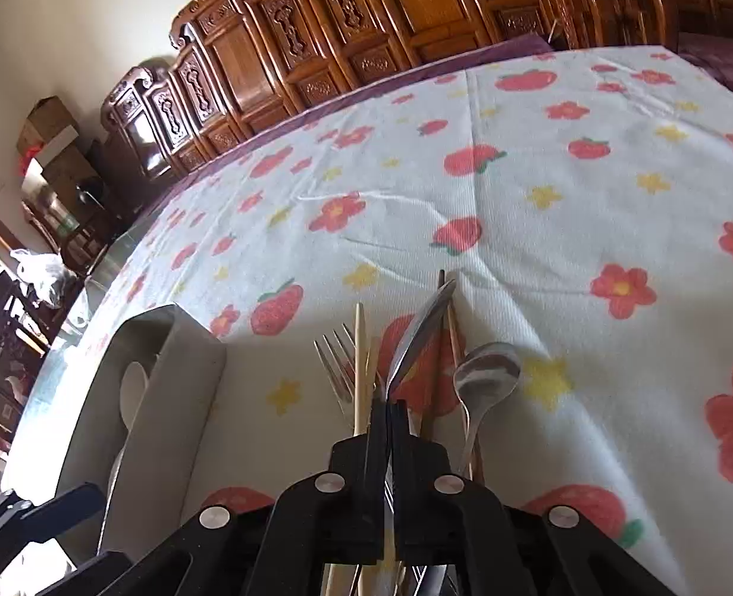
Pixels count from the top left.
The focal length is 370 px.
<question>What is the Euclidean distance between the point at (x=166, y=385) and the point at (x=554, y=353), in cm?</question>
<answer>That's roughly 22.3 centimetres.</answer>
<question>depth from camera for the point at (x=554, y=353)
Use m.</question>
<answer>Its depth is about 0.151 metres.</answer>
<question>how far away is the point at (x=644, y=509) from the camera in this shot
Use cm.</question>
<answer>Roughly 9.0 centimetres from the viewpoint.</answer>
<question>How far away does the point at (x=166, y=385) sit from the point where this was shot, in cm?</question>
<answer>Depth: 20.5 centimetres.</answer>
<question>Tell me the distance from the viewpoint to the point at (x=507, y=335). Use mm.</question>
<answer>It's about 169 millimetres away.</answer>
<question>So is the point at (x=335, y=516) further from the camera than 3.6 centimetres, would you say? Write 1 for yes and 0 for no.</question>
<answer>1</answer>
